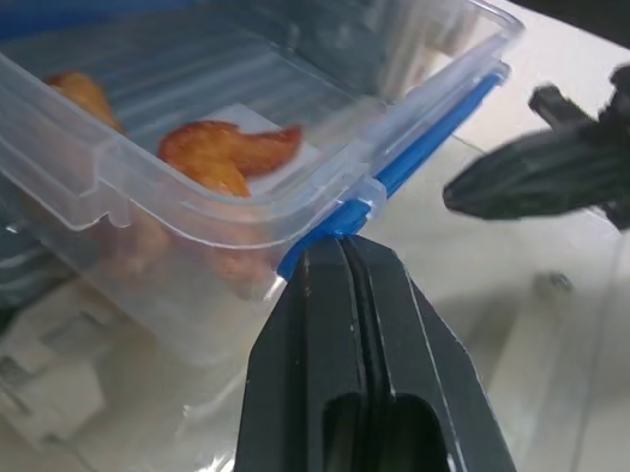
| the point at (x=426, y=55) depth value (inches) | 10.2 |
| the point at (x=54, y=185) depth value (inches) | 3.8 |
| the point at (x=575, y=359) depth value (inches) | 8.1 |
| the point at (x=445, y=350) depth value (inches) | 2.5 |
